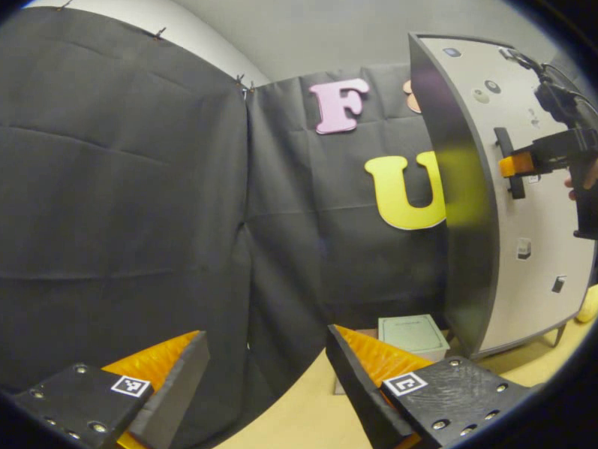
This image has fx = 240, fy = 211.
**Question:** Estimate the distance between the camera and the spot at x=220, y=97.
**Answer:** Approximately 98.5 centimetres.

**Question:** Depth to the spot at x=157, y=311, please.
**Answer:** Approximately 56.4 centimetres.

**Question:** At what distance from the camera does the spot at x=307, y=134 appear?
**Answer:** 104.1 centimetres or so.

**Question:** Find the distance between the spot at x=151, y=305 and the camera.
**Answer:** It's roughly 54.7 centimetres from the lens.

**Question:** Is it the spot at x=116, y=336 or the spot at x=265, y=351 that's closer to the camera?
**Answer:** The spot at x=116, y=336 sits closer.

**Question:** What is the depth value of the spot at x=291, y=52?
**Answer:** Roughly 194.8 centimetres.

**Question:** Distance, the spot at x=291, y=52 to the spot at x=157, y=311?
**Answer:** About 277.1 centimetres.

